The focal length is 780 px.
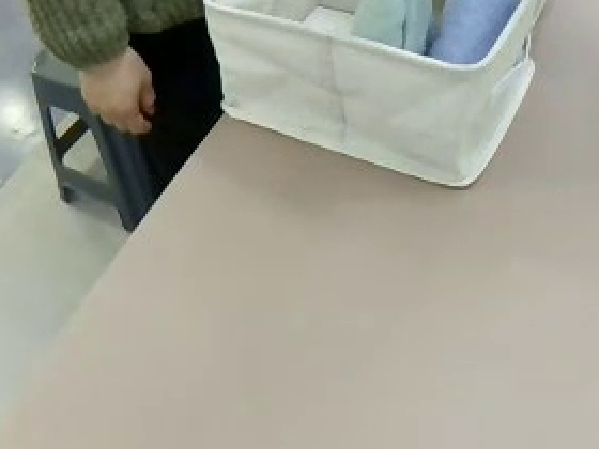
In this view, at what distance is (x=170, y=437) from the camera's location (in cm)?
57.7

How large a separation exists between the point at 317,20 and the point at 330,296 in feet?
1.25

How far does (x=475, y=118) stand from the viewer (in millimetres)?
661

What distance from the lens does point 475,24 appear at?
0.69 metres

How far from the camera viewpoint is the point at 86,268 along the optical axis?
1.79m

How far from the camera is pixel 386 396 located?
586 mm

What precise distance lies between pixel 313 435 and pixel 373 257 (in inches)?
6.81

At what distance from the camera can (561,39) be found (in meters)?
0.85

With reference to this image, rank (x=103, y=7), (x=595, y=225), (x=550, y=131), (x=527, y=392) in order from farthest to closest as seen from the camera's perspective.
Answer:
1. (x=103, y=7)
2. (x=550, y=131)
3. (x=595, y=225)
4. (x=527, y=392)

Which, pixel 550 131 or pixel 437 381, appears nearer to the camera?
pixel 437 381

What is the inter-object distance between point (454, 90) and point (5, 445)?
1.544ft

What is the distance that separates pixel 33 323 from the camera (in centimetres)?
170.9

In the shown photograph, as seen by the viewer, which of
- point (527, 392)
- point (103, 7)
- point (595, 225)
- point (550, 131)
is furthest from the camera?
point (103, 7)

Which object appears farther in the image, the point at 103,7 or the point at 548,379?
the point at 103,7

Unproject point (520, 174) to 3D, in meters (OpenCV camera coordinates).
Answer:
(0.211, -0.050, 0.721)

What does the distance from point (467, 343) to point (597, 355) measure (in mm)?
109

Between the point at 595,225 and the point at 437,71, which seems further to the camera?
the point at 595,225

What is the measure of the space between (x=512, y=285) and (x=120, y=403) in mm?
340

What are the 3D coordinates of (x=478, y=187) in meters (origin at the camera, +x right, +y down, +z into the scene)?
(0.167, -0.036, 0.713)

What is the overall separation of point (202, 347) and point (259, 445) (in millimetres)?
102

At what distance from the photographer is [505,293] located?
0.64 metres

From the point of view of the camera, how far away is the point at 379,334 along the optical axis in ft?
2.04

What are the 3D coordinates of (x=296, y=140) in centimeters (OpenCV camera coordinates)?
(-0.3, -8.5, 77.1)
